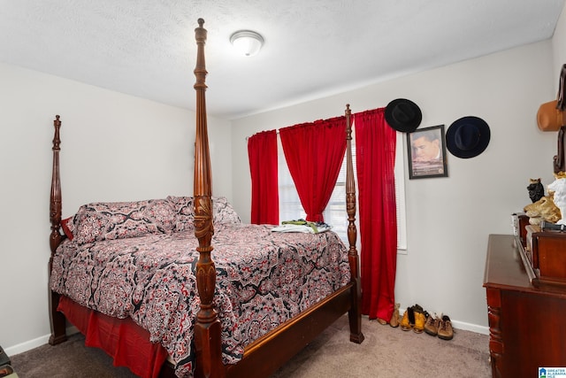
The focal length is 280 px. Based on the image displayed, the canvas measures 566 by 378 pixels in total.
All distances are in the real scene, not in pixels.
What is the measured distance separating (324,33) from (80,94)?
97.1 inches

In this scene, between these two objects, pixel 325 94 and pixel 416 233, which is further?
pixel 325 94

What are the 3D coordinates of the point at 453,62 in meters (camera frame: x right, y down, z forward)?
(1.57, -1.17, 2.63)

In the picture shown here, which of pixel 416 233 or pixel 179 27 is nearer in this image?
pixel 179 27

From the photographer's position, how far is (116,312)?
1711mm

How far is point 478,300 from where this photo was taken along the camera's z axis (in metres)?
2.54

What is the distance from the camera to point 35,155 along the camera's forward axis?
256cm

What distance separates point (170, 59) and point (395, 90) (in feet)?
7.25

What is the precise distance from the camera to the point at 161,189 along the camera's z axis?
138 inches

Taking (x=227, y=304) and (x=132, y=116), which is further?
(x=132, y=116)

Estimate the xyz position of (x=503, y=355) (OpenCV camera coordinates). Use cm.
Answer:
(92, 69, 118)

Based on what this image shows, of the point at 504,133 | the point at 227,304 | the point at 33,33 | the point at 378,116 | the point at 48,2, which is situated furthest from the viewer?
the point at 378,116

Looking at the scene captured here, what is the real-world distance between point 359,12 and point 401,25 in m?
0.36

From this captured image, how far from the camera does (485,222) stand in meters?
2.51

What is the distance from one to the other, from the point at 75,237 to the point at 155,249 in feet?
3.17

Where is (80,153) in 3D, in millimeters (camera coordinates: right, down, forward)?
(-2025, -353, 2840)

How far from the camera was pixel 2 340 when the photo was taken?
2.35m

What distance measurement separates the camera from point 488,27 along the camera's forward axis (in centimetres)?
207

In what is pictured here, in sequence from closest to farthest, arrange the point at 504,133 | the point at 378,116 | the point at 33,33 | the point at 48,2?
the point at 48,2
the point at 33,33
the point at 504,133
the point at 378,116

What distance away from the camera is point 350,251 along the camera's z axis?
8.39 ft

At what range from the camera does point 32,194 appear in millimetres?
2529

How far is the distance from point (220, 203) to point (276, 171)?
868 millimetres

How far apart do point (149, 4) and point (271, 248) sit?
1693mm
